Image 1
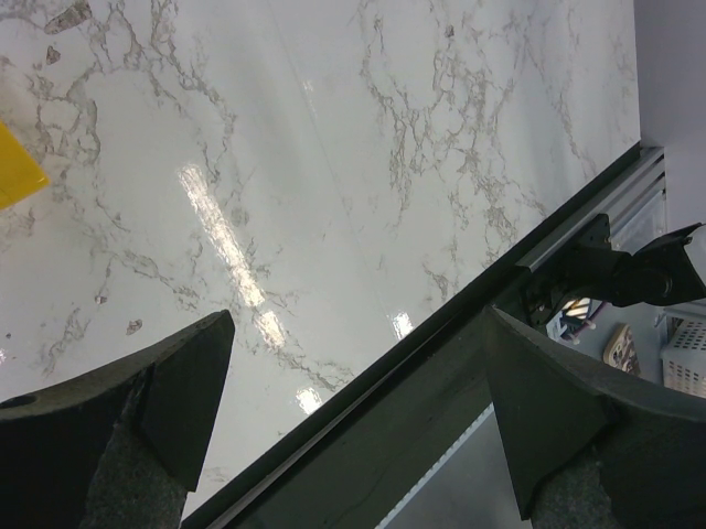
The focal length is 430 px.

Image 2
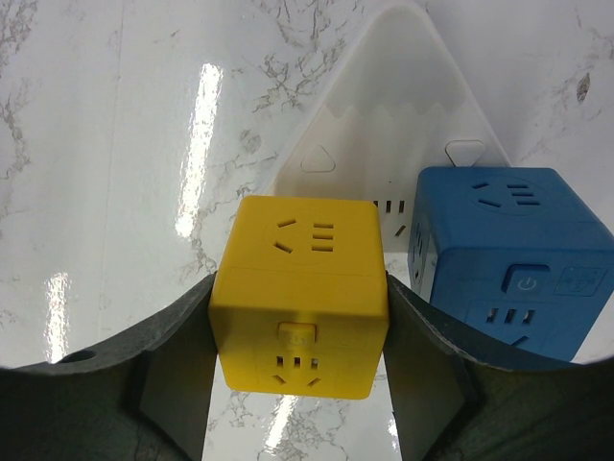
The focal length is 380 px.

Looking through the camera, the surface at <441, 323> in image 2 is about 9.5 centimeters away.
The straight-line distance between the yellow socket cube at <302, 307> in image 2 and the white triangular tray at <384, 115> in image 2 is 9.2 centimeters.
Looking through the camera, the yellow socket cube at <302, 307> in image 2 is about 11.8 centimeters away.
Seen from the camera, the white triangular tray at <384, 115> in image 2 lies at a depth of 16.1 centimeters.
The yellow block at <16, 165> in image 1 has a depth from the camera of 16.7 centimeters.
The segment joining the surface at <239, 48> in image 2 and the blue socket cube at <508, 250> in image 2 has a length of 16.2 centimeters.
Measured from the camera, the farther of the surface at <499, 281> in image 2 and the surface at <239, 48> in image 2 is the surface at <239, 48> in image 2.
